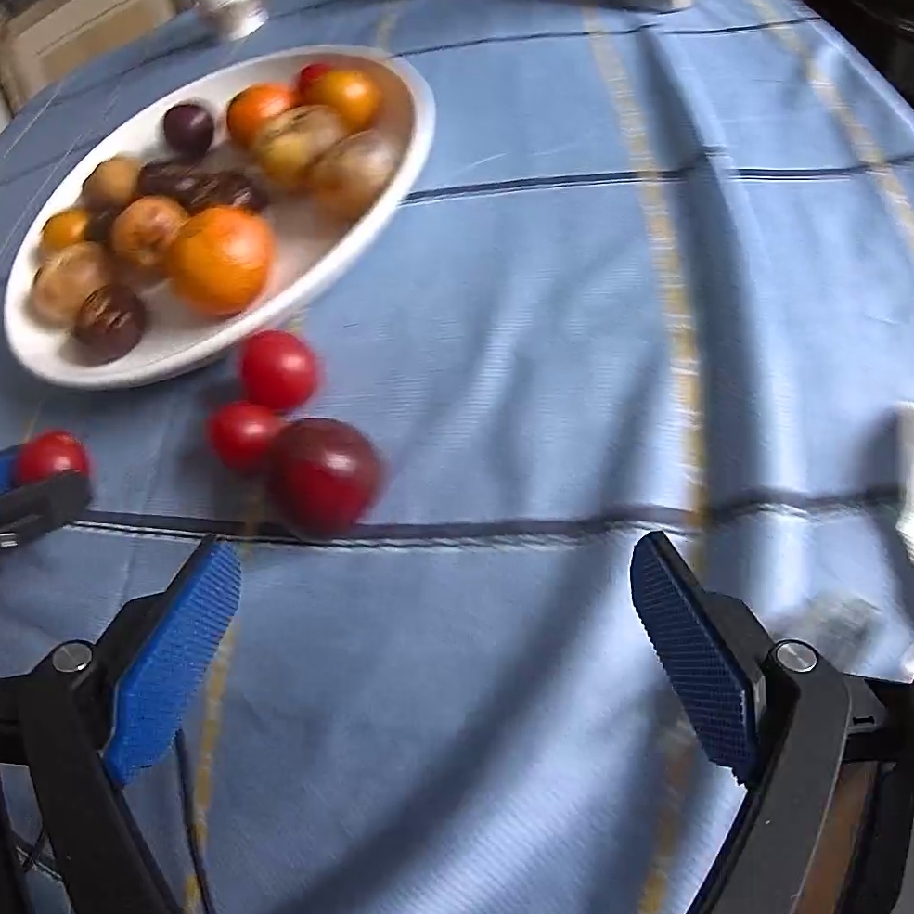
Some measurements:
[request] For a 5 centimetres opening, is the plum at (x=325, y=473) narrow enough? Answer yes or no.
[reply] yes
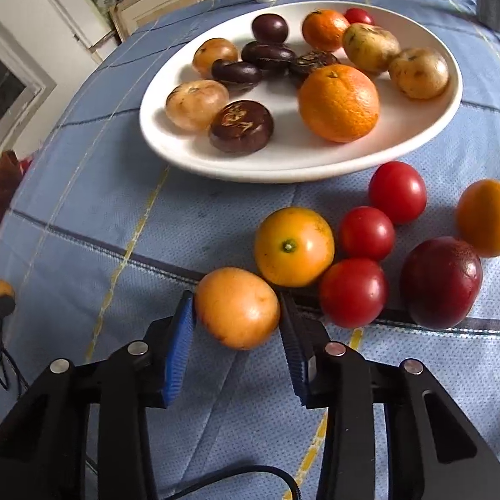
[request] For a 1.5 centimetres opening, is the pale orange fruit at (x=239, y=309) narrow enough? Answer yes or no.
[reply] no
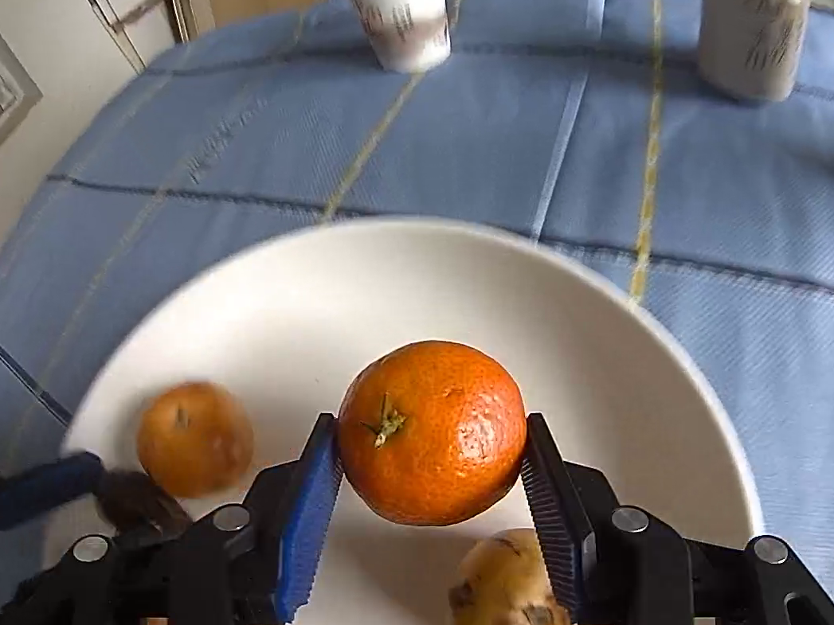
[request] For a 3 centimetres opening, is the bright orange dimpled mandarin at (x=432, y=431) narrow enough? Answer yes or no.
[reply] no
